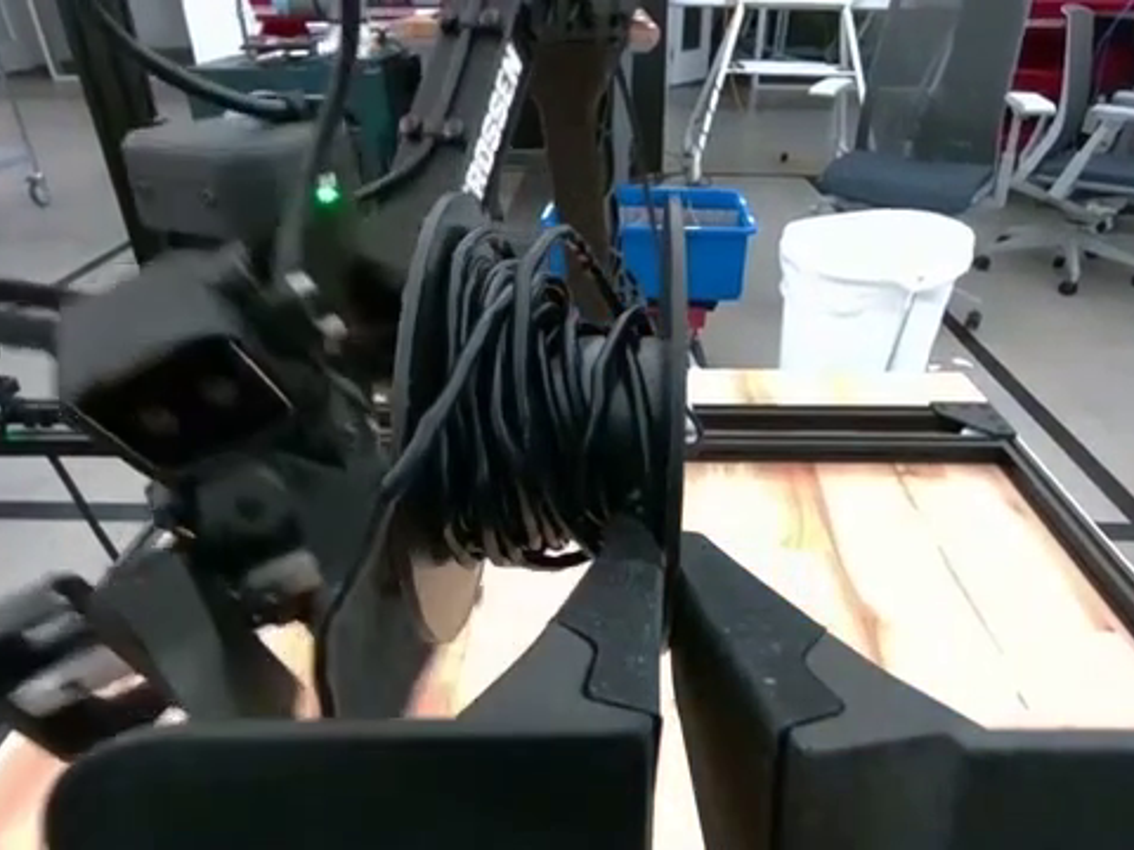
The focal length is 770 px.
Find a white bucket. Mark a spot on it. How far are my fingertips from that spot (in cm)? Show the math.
Where the fingertips would meet: at (666, 558), depth ≈ 10.9 cm
White bucket: at (875, 260), depth ≈ 166.7 cm
Forward = object depth - fingertip depth = 166.7 - 10.9 = 155.8 cm
Right of the fingertips ≈ 60.9 cm
Down from the fingertips ≈ -38.4 cm
Total distance = sqrt(forward^2 + right^2 + down^2) = sqrt(155.8^2 + 60.9^2 + (-38.4)^2) = 171.6 cm
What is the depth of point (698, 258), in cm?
202.1
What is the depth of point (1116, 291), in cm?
307.0
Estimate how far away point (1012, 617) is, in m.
0.533
